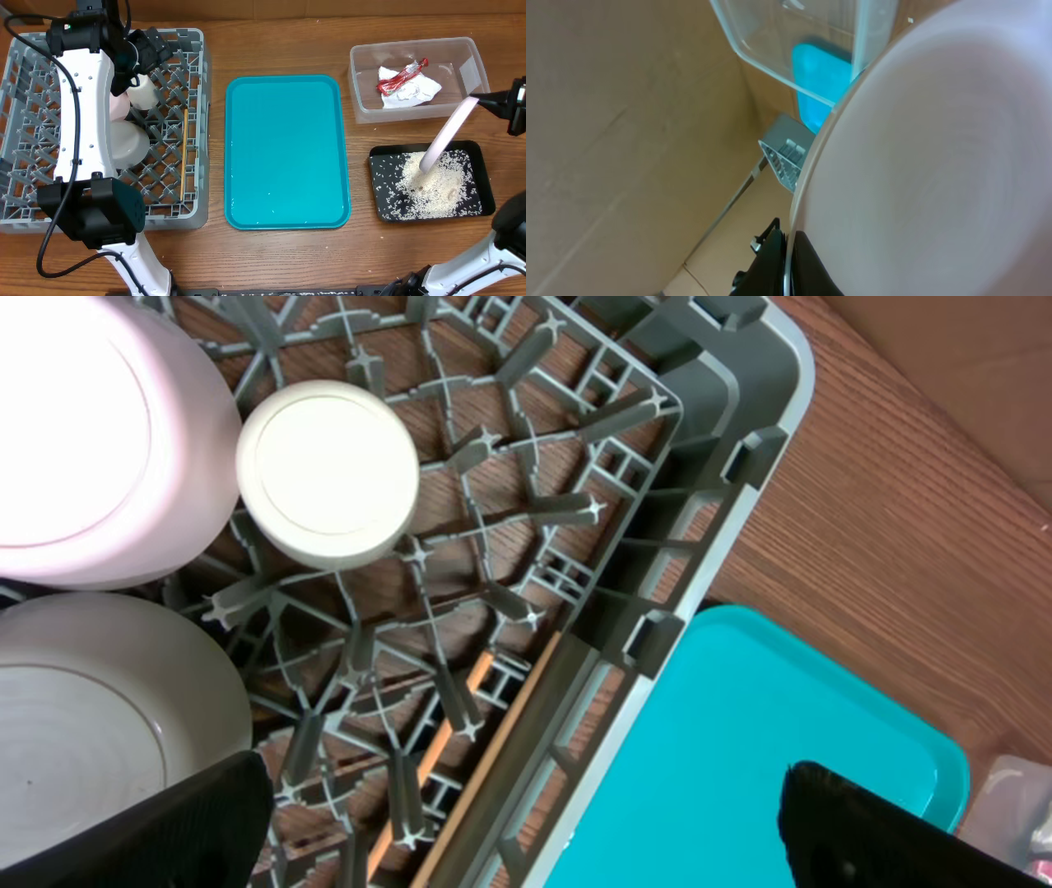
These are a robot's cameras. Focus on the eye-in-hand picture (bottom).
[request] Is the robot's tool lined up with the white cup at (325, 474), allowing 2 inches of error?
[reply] no
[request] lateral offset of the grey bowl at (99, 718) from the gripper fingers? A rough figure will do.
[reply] 6 inches left
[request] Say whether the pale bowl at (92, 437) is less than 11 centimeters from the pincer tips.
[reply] no
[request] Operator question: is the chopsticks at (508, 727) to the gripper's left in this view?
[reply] yes
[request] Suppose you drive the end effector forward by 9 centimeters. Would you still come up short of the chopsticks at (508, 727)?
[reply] yes
